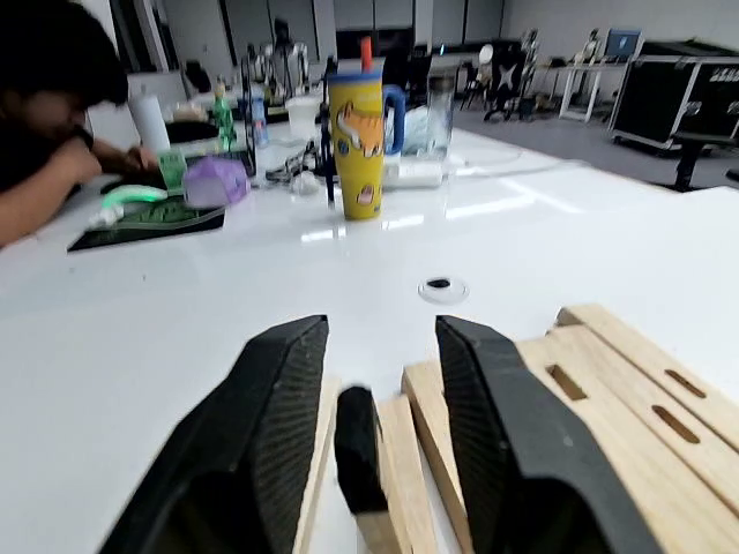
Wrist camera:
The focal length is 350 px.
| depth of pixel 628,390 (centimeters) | 24.7 |
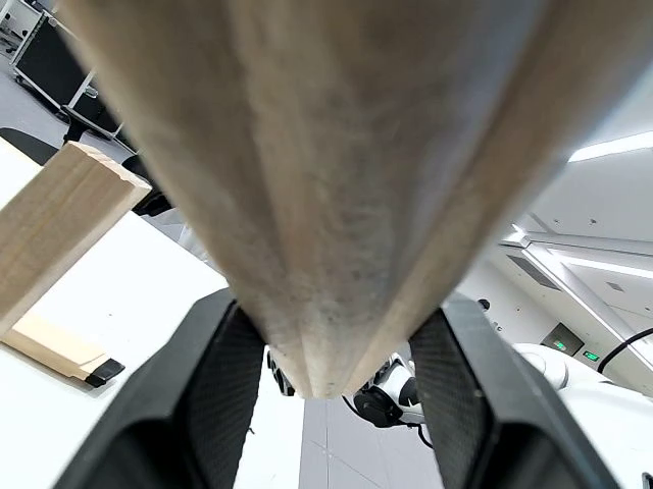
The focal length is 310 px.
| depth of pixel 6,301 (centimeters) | 15.5 |
